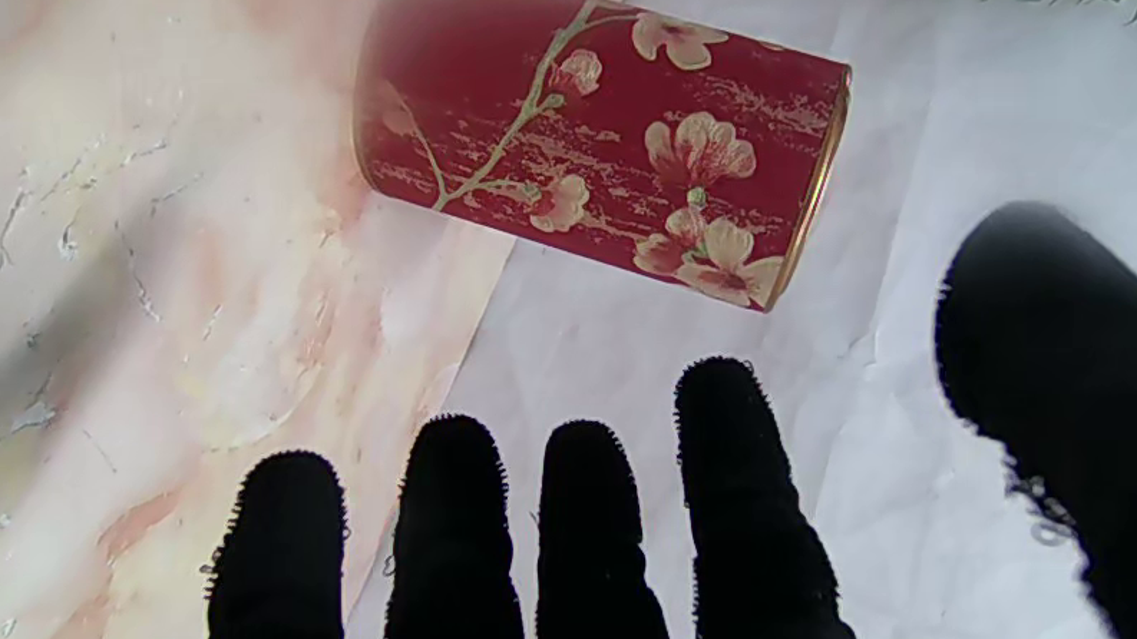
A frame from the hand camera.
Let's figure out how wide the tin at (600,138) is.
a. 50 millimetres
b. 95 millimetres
b.
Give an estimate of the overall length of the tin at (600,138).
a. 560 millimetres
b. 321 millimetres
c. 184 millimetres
c.
